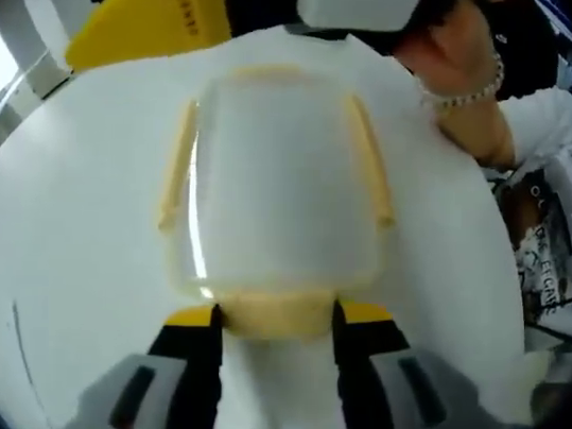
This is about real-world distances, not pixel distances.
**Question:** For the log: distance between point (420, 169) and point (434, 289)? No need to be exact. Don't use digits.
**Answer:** Ninety-three millimetres

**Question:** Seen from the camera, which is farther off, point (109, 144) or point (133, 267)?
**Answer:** Point (109, 144)

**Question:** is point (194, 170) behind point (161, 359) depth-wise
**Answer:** Yes

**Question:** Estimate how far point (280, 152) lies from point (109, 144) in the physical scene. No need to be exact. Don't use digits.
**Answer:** One hundred seventy-three millimetres

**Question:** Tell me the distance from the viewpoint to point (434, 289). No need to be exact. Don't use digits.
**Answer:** One hundred twenty-two millimetres

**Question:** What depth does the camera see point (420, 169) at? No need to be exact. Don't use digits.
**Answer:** One hundred fifty-five millimetres

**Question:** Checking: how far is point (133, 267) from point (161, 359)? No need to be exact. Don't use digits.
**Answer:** Ninety-six millimetres

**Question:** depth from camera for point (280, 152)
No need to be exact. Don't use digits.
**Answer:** One hundred fifty-eight millimetres

